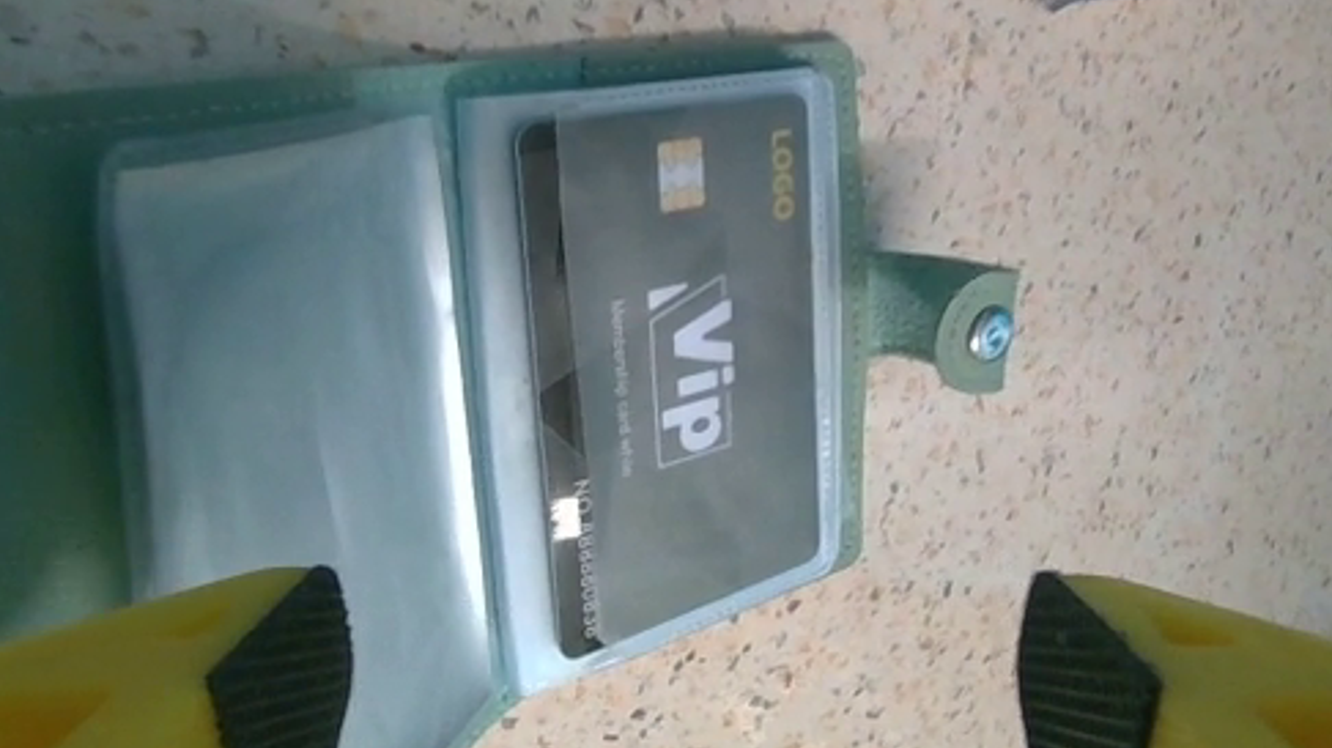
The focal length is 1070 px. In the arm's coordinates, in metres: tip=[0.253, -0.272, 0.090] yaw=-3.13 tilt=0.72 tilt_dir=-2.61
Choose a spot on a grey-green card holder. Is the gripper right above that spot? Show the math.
Grey-green card holder: pixel (12, 374)
Spot straight below the gripper: (394, 433)
Gap right in the picture ~ -0.043 m
Gap up in the picture ~ 0.012 m
Picture right, in the arm's axes = (cos(yaw), sin(yaw)) = (cos(-3.13), sin(-3.13)) = (-1.000, -0.012)
Picture up, in the arm's axes = (-sin(yaw), cos(yaw)) = (0.012, -1.000)
Move = gap right * picture right + gap up * picture up = -0.043 * (-1.000, -0.012) + 0.012 * (0.012, -1.000) = (0.043, -0.011) m
New position = tip + move = (0.253, -0.272) + (0.043, -0.011) = (0.296, -0.283) m
Distance to move = sqrt(0.043**2 + (-0.011)**2) = 0.044 m
Lined up (within 0.02 m)? 0.044 >= 0.02, so no
